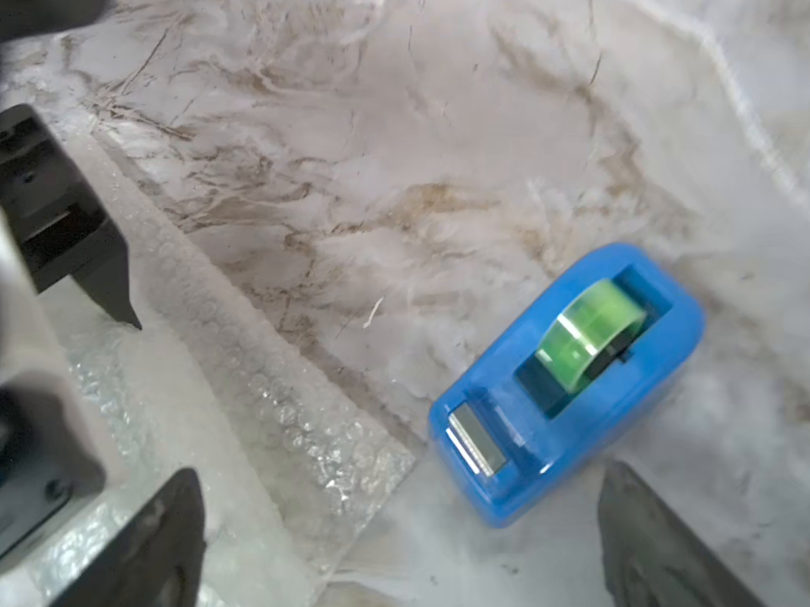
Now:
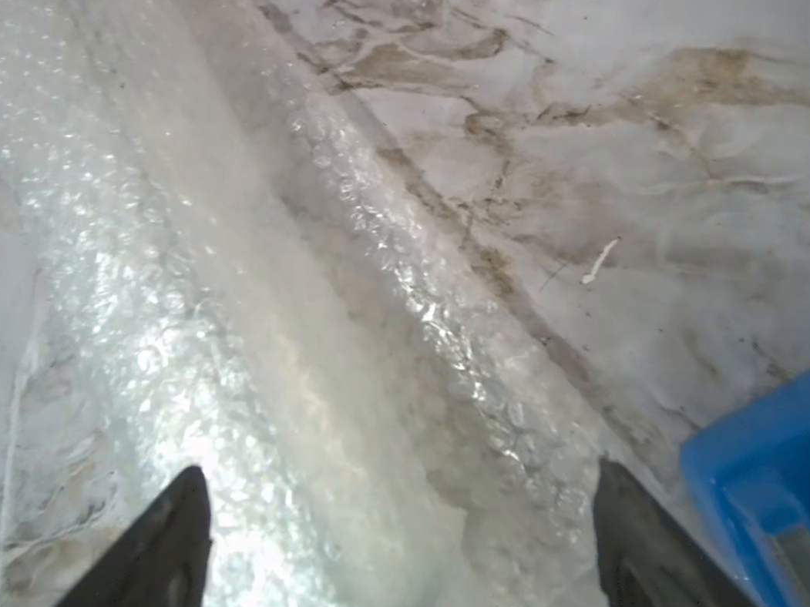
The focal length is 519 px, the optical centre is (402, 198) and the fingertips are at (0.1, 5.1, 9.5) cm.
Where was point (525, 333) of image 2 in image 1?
[318, 369]
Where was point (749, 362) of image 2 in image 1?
[464, 357]
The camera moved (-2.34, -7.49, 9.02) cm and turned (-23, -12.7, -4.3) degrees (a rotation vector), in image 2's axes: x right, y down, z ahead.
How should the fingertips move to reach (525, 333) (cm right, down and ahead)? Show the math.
Same point in image 1: (318, 369)
Lens distortion: small
Corrected for the turn = (318, 369) rotated by (23, 12.7, 4.3) degrees = (432, 151)
Shift in y = 151 - 333 = -182 px
Pixels from centre = 151 - 198 = -47 px
Depth = (focal length · move down - pixels from centre · move ahead) / shift = (519 · (-7.49) - (-47) · 9.02) / (-182) = (-3887.31 - (-423.94)) / (-182) = -3463.37 / (-182) = 19.0 cm
Right of the camera ≈ 4.5 cm
Down from the camera ≈ 4.6 cm
From the fingertips = (right, down, depth) - fingertips = (4.5, 4.6, 19.0) - (0.1, 5.1, 9.5) = (4.4, -0.5, 9.5) cm
Between the fingers? no
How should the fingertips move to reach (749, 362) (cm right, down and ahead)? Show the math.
Same point in image 1: (464, 357)
Lens distortion: small
Corrected for the turn = (464, 357) rotated by (23, 12.7, 4.3) degrees = (577, 154)
Shift in y = 154 - 362 = -208 px
Pixels from centre = 154 - 198 = -44 px
Depth = (focal length · move down - pixels from centre · move ahead) / shift = (519 · (-7.49) - (-44) · 9.02) / (-208) = (-3887.31 - (-396.88)) / (-208) = -3490.43 / (-208) = 16.8 cm
Right of the camera ≈ 11.3 cm
Down from the camera ≈ 5.0 cm
From the fingertips = (right, down, depth) - fingertips = (11.3, 5.0, 16.8) - (0.1, 5.1, 9.5) = (11.2, -0.1, 7.3) cm
Between the fingers? no
